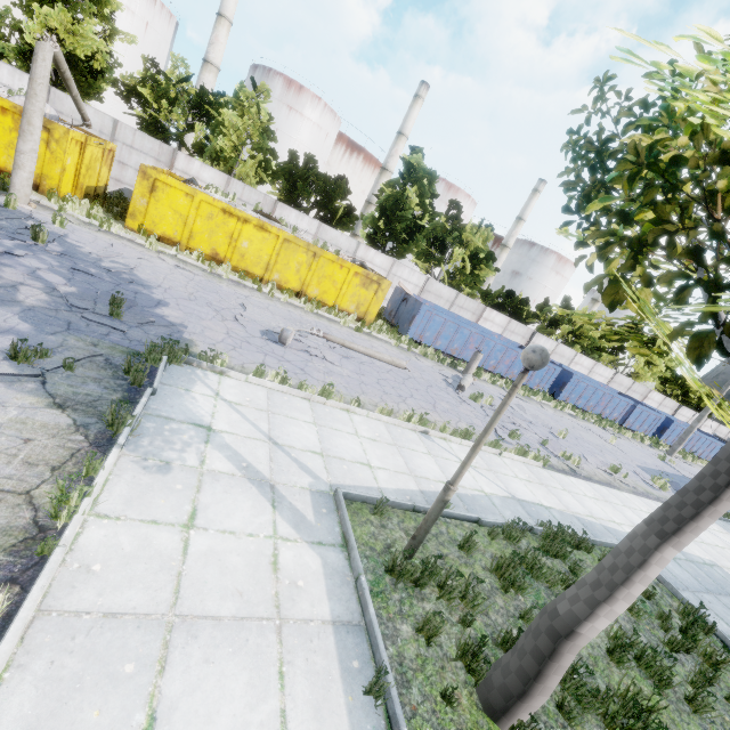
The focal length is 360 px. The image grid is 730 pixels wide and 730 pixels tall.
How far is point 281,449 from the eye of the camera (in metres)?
6.23

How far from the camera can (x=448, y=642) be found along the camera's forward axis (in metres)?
4.31

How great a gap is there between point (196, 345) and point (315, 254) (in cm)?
1025

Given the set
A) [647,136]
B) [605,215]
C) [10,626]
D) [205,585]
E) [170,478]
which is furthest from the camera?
[170,478]

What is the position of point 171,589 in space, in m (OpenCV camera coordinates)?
(-1.84, 2.13, 3.47)

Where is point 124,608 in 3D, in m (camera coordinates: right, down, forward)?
(-2.08, 2.11, 3.16)

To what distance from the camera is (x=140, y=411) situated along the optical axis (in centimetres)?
530

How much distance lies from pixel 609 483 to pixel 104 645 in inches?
610

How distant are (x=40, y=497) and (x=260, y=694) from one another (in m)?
2.86

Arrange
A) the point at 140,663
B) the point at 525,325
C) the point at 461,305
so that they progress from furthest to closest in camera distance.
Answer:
the point at 525,325
the point at 461,305
the point at 140,663

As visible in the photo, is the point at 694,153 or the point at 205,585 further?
the point at 205,585

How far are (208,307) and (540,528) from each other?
1037cm

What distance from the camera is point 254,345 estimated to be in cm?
996

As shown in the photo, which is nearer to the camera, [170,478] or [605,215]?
[605,215]

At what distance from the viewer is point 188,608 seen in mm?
3391

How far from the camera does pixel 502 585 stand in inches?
218

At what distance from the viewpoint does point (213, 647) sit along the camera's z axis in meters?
3.20

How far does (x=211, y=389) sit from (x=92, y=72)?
79.5 ft

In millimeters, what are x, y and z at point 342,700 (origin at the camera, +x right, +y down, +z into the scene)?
(-200, 3020, 3281)

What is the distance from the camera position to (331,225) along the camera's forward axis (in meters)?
26.9

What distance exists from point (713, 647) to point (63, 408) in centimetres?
1163

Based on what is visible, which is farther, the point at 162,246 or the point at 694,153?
the point at 162,246

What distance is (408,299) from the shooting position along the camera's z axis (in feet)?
71.6
